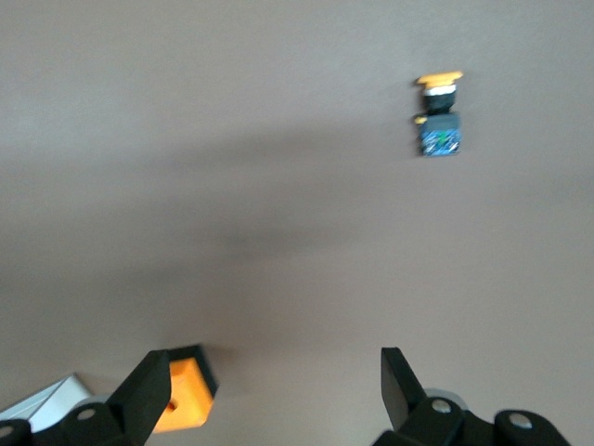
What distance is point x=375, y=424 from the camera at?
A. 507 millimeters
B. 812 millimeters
A
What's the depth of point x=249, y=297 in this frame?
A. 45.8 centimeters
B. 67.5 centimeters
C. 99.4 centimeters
A
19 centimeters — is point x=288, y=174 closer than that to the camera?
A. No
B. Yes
A
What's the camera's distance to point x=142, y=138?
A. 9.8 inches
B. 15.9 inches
B
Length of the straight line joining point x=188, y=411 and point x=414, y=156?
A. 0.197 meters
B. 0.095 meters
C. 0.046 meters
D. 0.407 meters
D
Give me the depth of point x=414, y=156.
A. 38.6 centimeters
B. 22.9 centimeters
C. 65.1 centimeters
A
